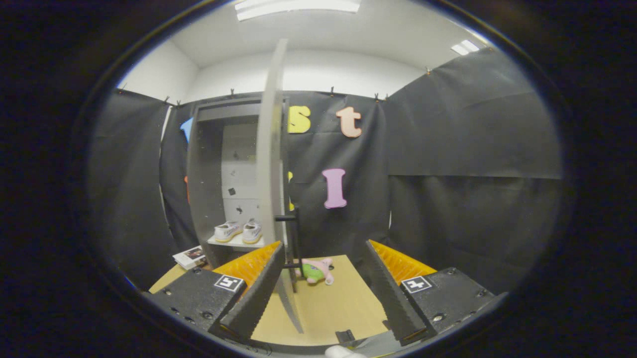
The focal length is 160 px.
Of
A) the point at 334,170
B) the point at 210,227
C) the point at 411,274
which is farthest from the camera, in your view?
the point at 334,170

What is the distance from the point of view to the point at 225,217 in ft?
2.387

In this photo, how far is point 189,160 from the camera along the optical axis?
45.5 centimetres

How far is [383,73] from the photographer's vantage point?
1.213m

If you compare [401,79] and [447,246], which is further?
[401,79]

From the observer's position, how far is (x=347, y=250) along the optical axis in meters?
1.096

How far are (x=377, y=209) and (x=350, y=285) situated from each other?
0.664 m

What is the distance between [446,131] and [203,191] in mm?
1225

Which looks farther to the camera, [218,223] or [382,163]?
[382,163]

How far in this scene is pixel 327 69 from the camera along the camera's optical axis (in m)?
1.137

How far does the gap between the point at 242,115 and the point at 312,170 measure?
25.78 inches

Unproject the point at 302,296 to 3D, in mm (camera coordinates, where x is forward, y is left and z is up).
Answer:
(538, 96, -610)

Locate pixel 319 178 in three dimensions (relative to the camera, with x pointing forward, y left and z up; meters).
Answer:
(1.061, 0.023, 0.016)

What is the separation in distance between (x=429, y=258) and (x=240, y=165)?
4.084 ft

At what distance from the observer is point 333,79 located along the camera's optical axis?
1.140 m

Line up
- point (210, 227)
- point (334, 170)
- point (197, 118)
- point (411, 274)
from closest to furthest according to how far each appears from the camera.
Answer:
point (411, 274) → point (197, 118) → point (210, 227) → point (334, 170)

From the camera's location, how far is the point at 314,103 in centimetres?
106.0

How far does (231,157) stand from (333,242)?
0.927 metres

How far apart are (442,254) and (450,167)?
55.9 cm

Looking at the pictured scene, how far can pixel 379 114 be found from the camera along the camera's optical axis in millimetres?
1127

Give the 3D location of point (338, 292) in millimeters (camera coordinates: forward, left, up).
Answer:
(568, -70, -598)

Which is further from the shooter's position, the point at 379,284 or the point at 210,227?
the point at 210,227

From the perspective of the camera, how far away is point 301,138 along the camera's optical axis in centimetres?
104.1
